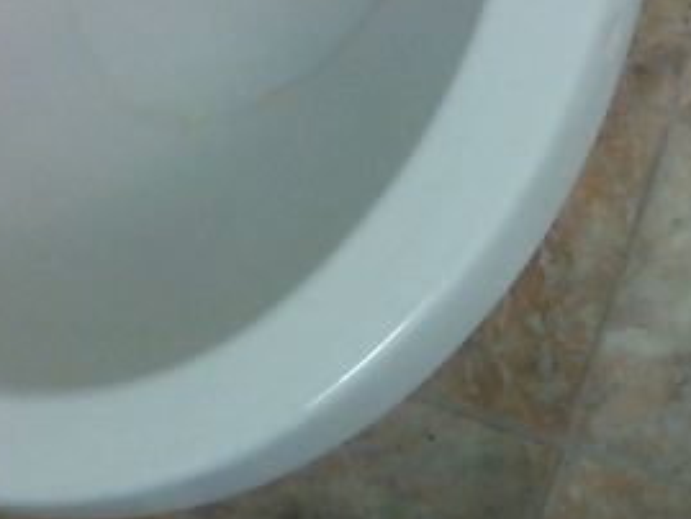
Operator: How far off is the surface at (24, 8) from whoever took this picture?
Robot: That's 70 cm.
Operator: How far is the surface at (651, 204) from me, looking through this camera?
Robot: 88 cm or so.
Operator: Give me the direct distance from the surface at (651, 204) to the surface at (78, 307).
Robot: Around 38 cm.
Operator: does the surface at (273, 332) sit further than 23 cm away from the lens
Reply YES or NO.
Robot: YES
